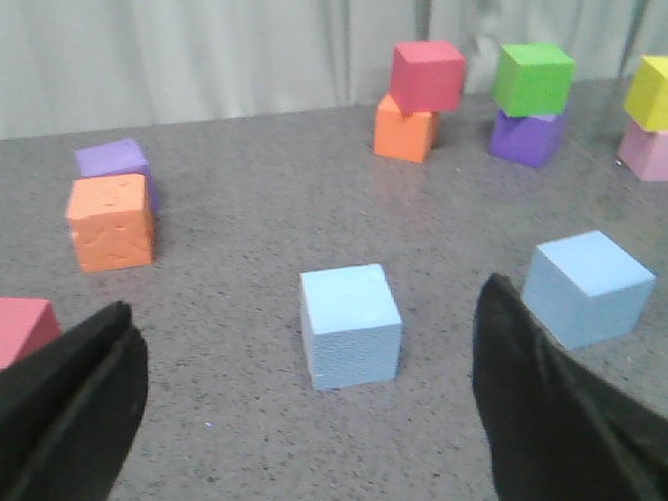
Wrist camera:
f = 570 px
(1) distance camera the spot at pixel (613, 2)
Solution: 0.786m.
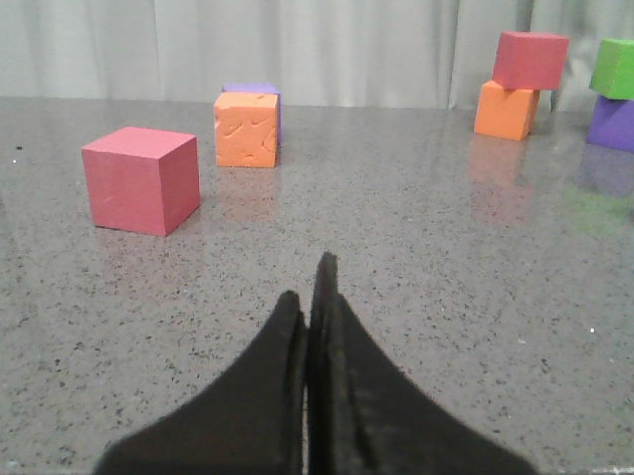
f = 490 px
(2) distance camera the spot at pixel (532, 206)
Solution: 0.434m.
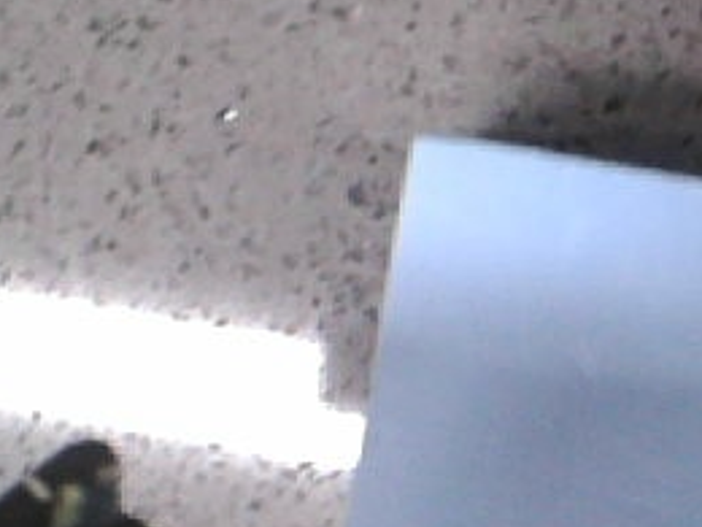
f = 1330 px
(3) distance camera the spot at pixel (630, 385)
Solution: 0.145m.
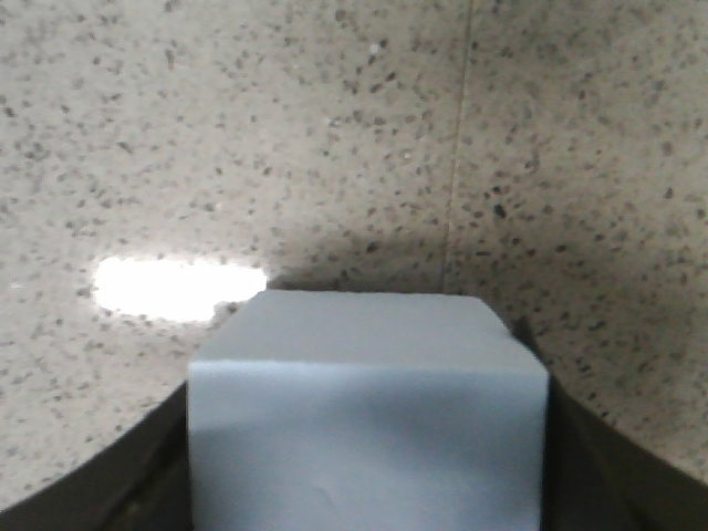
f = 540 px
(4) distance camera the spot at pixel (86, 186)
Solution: 0.148m.
